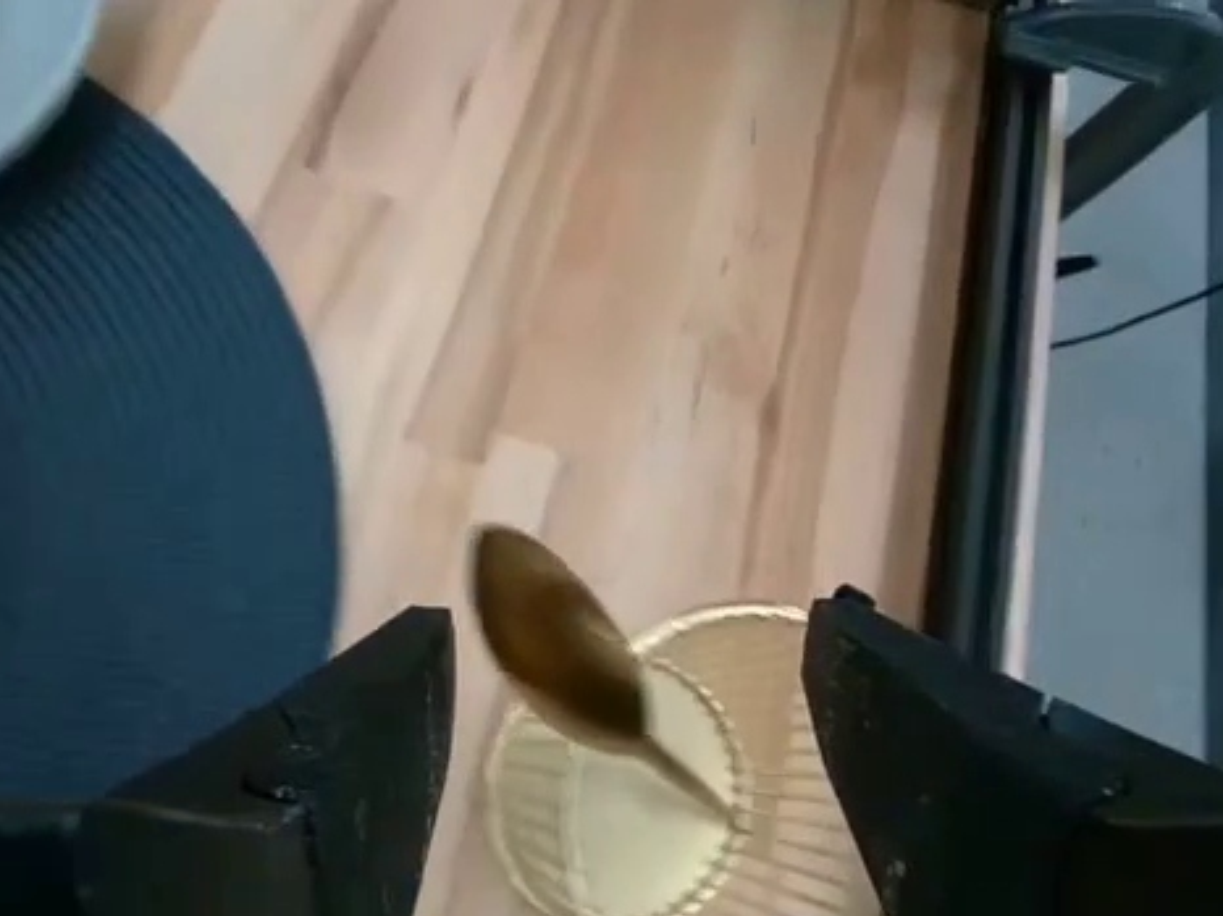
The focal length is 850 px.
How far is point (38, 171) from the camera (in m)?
0.268
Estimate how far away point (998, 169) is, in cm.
34.1
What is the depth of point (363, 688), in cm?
7.6
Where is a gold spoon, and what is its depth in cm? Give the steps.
Pixel: (570, 665)
Opposite edges: (546, 720), (631, 654)
Size in the image = √((631 - 546)² + (720 - 654)²) = 108 px
Physical size ≈ 1.8 cm
Distance from the camera = focal length × physical size / size in the image = 850 × 1.8 / 108 = 14.2 cm
